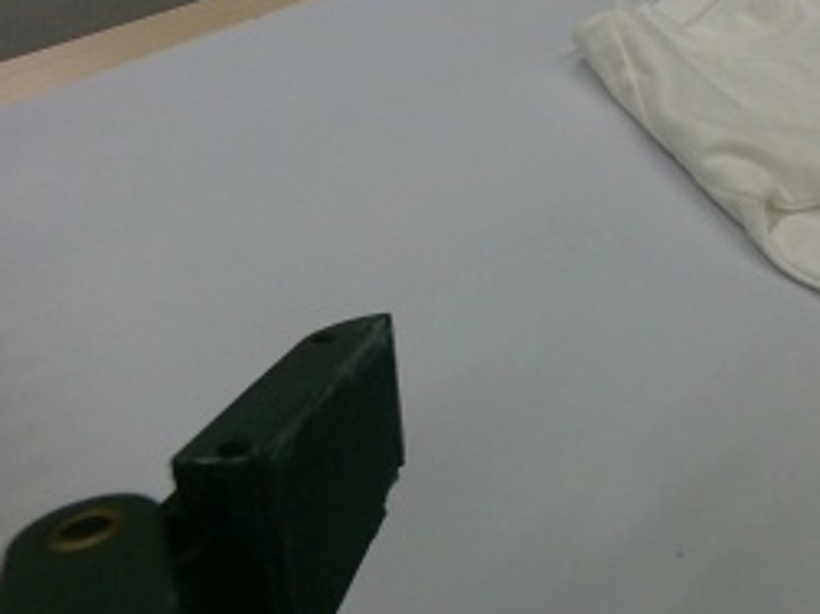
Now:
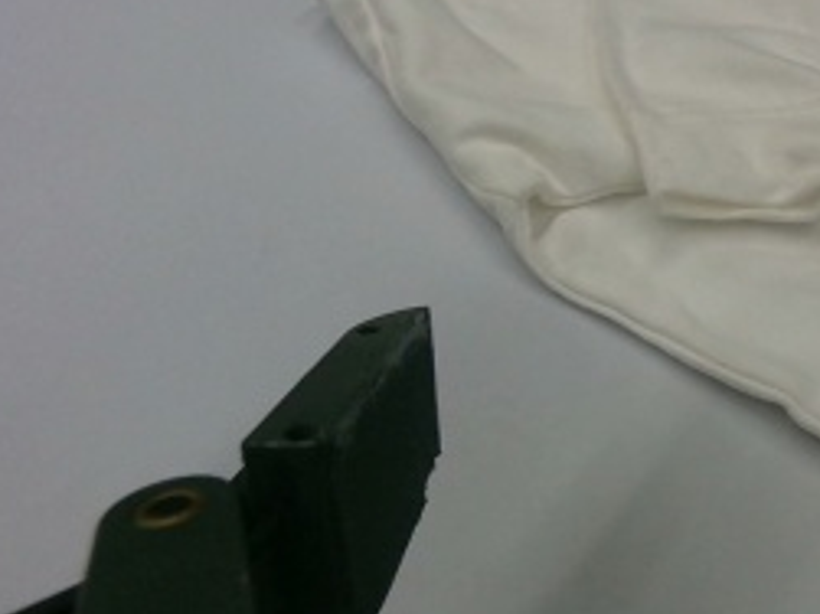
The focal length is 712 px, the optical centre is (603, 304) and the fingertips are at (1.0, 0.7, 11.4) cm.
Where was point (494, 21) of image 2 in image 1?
[718, 71]
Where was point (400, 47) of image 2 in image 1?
[655, 84]
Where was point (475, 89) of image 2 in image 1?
[718, 117]
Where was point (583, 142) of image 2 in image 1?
[808, 161]
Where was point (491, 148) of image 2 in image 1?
[733, 162]
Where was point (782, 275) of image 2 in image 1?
out of view
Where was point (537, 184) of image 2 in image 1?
[771, 191]
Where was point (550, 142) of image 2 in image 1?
[782, 160]
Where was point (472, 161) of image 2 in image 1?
[717, 171]
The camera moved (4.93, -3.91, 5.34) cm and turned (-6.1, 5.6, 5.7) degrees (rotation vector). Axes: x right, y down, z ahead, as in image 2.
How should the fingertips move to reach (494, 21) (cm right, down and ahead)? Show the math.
Same point in image 1: (718, 71)
Lens distortion: small
Without the rotation = (718, 71) rotated by (6.1, -5.6, -5.7) degrees = (623, -21)
Disparity in x = 623 − 494 = 129 px
Pixels from centre = 623 − 603 = 20 px
Depth = (focal length × move right − pixels from centre × move ahead) / disparity = (712 × 4.93 − 20 × 5.34) / 129 = (3510.16 − 106.8) / 129 = 3403.36 / 129 = 26.4 cm
Right of the camera = (x − centre x) × depth / focal length = (494 − 603) × 26.4 / 712 = -4.0 cm
Down from the camera = (y − centre y) × depth / focal length = (21 − 304) × 26.4 / 712 = -10.5 cm
Offset = (right, down, depth) − fingertips = (-4.0, -10.5, 26.4) − (1.0, 0.7, 11.4) = (-5.0, -11.2, 15.0) cm
Between the fingers? no
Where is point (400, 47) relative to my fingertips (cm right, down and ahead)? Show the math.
Same point in image 1: (655, 84)
Lens distortion: small
Without the rotation = (655, 84) rotated by (6.1, -5.6, -5.7) degrees = (559, -3)
Disparity in x = 559 − 400 = 159 px
Pixels from centre = 559 − 603 = -44 px
Depth = (focal length × move right − pixels from centre × move ahead) / disparity = (712 × 4.93 − (-44) × 5.34) / 159 = (3510.16 − (-234.96)) / 159 = 3745.12 / 159 = 23.6 cm
Right of the camera ≈ -6.8 cm
Down from the camera ≈ -8.6 cm
Offset = (right, down, depth) − fingertips = (-6.8, -8.6, 23.6) − (1.0, 0.7, 11.4) = (-7.8, -9.3, 12.2) cm
Between the fingers? no
